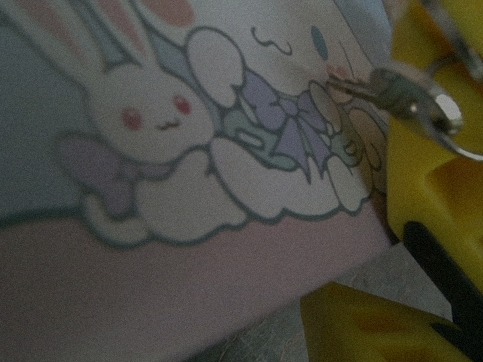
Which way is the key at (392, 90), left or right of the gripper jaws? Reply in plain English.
To line up with the key at (392, 90), the gripper must shift right.
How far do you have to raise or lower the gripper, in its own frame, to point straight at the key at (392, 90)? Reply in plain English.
The gripper-frame vertical offset from the gripper line to the key at (392, 90) comes out to 2.6in up.
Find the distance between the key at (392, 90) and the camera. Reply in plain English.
From where the picture was taken, the key at (392, 90) is about 1.7in away.
